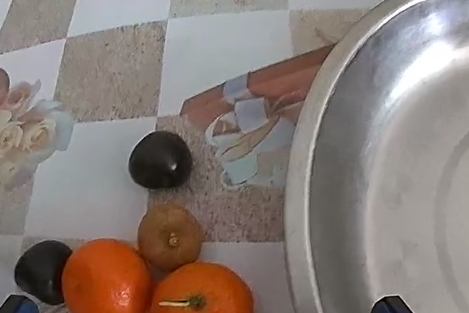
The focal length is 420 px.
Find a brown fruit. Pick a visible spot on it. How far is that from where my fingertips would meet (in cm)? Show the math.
Where the fingertips would meet: pixel (205, 298), depth ~ 12.9 cm
Brown fruit: pixel (171, 236), depth ~ 15.4 cm
Forward = object depth - fingertip depth = 15.4 - 12.9 = 2.5 cm
Right of the fingertips ~ -1.2 cm
Down from the fingertips ~ -1.7 cm
Distance = sqrt(forward**2 + right**2 + down**2) = sqrt(2.5**2 + (-1.2)**2 + (-1.7)**2) = 3.3 cm
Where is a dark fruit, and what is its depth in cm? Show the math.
Position in the image: (160, 162)
Opposite edges: (129, 160), (191, 160)
Size in the image = 191 - 129 = 62 px
Physical size ~ 2.7 cm
Distance = focal length * physical size / size in the image = 420 * 2.7 / 62 = 18.3 cm
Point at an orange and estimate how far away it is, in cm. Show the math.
Position in the image: (201, 306)
Opposite edges: (150, 311), (253, 311)
Size in the image = 253 - 150 = 103 px
Physical size ~ 3.6 cm
Distance = focal length * physical size / size in the image = 420 * 3.6 / 103 = 14.7 cm
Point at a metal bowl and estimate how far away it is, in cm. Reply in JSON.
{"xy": [446, 180], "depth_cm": 15.4}
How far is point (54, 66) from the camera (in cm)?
23.3
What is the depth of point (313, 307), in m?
0.12
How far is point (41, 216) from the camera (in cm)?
19.8
